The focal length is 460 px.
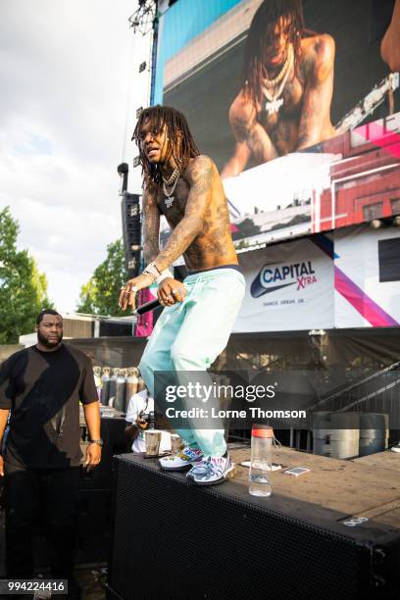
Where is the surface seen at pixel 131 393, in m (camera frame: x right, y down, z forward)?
(-1.59, 2.19, 10.75)

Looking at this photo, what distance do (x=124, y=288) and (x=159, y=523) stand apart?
145 cm

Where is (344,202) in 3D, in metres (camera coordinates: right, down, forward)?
(3.11, -2.10, 9.91)

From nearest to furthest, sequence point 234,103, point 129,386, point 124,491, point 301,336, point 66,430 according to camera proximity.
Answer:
point 124,491 < point 66,430 < point 301,336 < point 129,386 < point 234,103

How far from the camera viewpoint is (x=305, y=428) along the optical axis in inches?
309

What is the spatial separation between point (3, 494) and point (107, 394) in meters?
6.81

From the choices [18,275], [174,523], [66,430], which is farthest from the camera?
[18,275]

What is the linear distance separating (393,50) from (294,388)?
7.27 m

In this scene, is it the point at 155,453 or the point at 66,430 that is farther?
the point at 66,430

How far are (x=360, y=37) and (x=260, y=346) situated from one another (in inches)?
289

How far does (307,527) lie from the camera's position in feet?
6.42

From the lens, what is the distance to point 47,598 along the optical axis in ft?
10.9

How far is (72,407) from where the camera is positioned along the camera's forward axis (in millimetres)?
4152

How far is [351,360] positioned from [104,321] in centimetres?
1833

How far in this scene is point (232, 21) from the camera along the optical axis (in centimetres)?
1455

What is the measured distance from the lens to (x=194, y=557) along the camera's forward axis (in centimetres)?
248

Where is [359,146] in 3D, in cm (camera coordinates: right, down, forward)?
(341, -328, 984)

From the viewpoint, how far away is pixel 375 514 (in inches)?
86.5

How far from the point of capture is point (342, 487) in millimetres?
2699

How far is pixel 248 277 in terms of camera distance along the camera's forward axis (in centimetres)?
1372

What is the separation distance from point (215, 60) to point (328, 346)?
1122 centimetres

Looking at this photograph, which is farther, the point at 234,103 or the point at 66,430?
the point at 234,103

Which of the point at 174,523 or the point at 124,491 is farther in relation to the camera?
the point at 124,491
